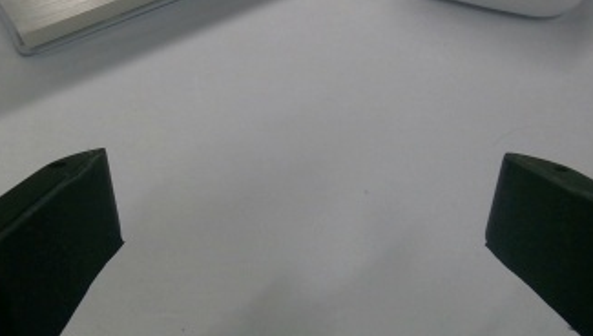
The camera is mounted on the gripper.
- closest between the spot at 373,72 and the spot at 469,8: The spot at 373,72.
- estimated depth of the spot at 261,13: 10 inches.
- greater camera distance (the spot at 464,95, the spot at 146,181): The spot at 464,95.
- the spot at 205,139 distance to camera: 7 inches.
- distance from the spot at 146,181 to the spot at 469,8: 9 inches.
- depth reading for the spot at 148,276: 6 inches.
